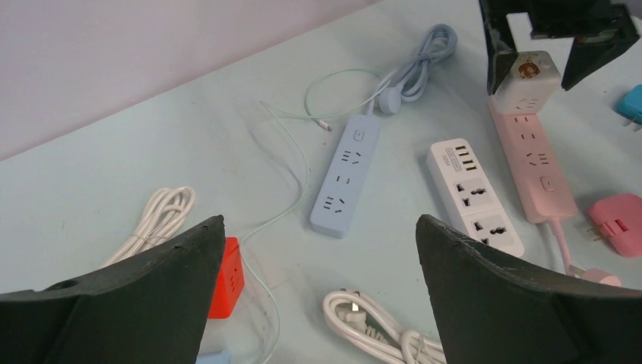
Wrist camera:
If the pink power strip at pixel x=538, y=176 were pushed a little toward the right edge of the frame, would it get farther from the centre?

yes

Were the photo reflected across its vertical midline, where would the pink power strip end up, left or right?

left

